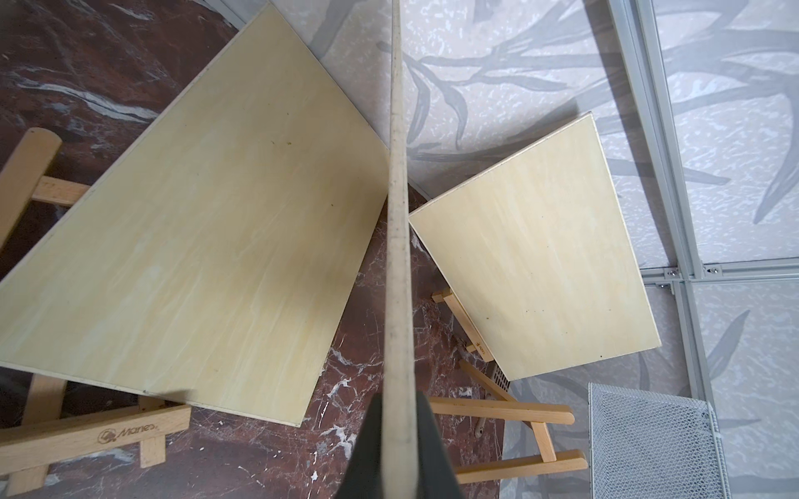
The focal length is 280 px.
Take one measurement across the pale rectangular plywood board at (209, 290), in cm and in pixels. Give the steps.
Actual size: about 44.3 cm
Edge pixels: (116, 388), (368, 125)
Size in pixels = sqrt((368 - 116)^2 + (388 - 125)^2) = 364 px
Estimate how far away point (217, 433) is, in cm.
31.1
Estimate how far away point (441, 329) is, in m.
0.599
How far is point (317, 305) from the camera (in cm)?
37.8
